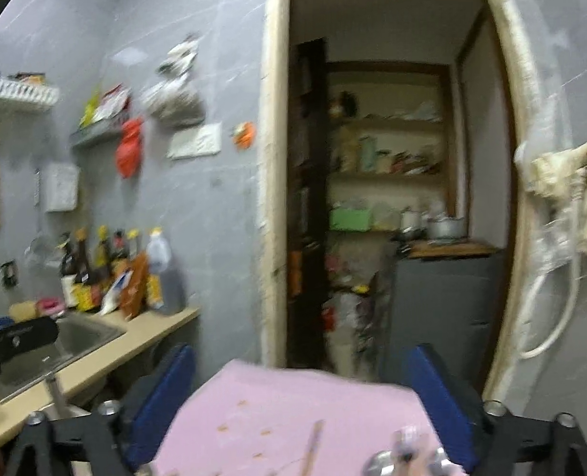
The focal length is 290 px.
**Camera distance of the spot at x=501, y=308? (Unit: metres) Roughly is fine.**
0.70 m

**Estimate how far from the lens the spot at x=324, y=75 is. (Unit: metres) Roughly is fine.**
1.49 m

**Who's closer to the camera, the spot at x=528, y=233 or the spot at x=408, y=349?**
the spot at x=528, y=233

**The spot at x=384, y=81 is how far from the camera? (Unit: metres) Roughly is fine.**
1.86 m

